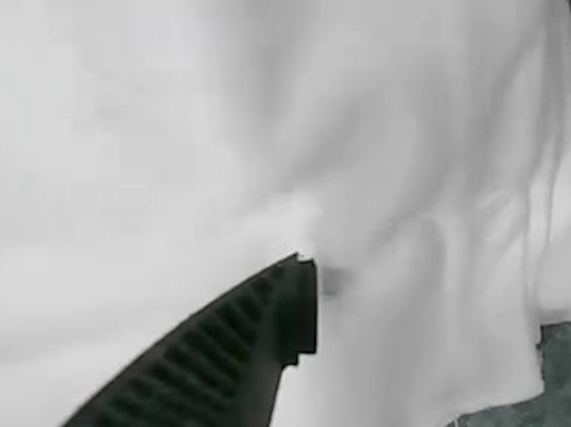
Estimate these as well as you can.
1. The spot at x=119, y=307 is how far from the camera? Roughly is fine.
Its depth is about 15 centimetres.
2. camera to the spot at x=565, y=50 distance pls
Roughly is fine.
Depth: 11 centimetres.
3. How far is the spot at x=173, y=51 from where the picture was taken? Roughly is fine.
I'd estimate 12 centimetres.
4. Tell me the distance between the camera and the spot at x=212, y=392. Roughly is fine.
Close to 10 centimetres.
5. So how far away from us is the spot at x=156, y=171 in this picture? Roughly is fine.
It's about 13 centimetres away.
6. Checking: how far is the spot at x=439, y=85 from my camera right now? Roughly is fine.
Depth: 11 centimetres.
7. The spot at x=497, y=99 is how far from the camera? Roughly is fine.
12 centimetres, roughly.
